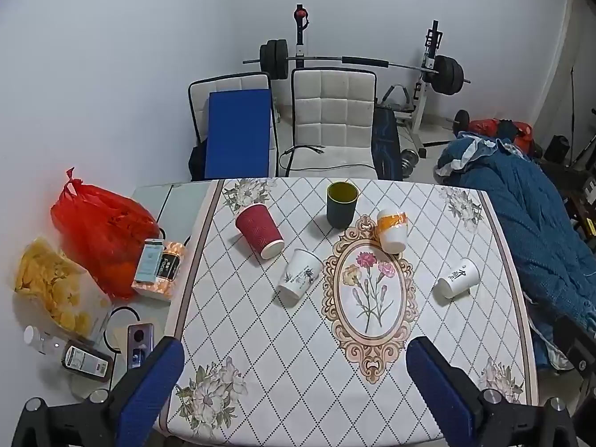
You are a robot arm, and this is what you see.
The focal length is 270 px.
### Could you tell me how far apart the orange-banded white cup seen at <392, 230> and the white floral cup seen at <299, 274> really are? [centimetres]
24.0 centimetres

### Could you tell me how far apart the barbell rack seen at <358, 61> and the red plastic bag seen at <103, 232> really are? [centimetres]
193.9 centimetres

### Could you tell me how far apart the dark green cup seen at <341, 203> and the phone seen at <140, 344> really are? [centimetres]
56.6 centimetres

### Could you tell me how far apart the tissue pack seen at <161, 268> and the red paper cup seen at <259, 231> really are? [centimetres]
24.9 centimetres

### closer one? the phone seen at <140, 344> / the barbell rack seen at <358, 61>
the phone

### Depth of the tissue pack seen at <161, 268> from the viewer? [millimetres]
584 millimetres

